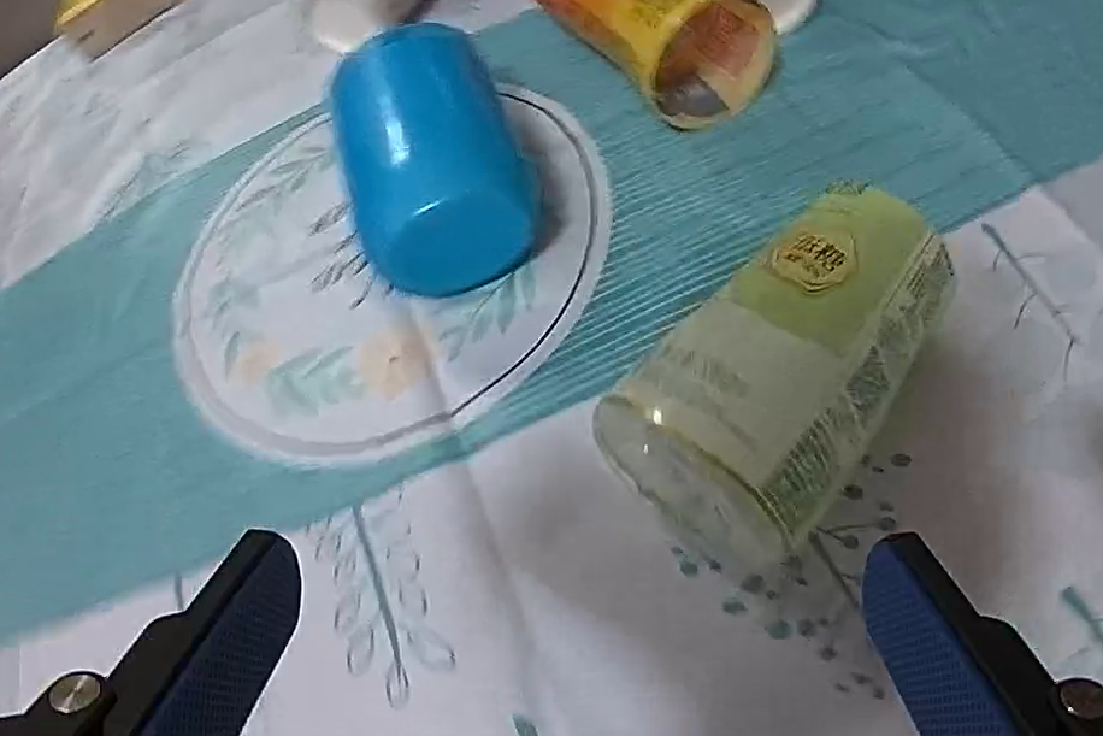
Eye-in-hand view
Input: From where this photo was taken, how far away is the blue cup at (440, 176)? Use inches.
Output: Looks like 9.6 inches.
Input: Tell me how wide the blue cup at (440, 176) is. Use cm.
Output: Just about 6.3 centimetres.
